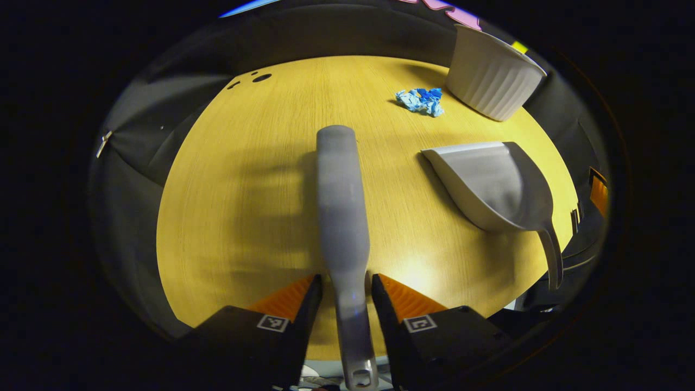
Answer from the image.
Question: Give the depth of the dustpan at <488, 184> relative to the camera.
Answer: Close to 17.4cm.

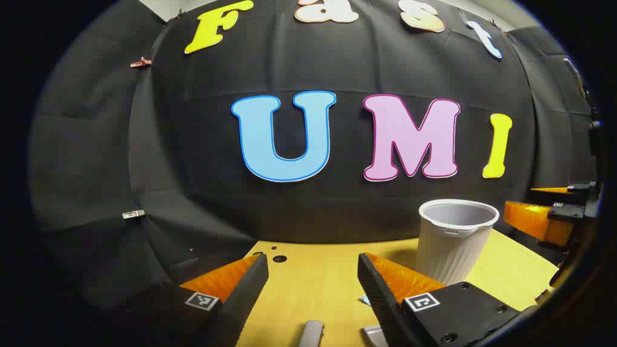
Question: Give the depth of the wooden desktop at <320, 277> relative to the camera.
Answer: Close to 52.4cm.

